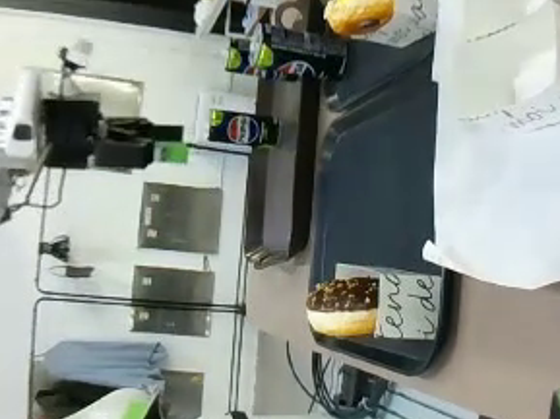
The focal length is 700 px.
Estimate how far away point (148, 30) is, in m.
4.138
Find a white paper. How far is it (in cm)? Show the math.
Position in the image: (407, 309)
Endpoints: (382, 336), (390, 270)
Span in the image = sqrt((390 - 382)^2 + (336 - 270)^2) = 66 px
Actual span ≈ 5.3 cm
Distance = focal length * actual span / span in the image = 700 * 5.3 / 66 = 56.2 cm
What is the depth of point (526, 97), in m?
0.383
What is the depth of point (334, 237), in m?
0.820
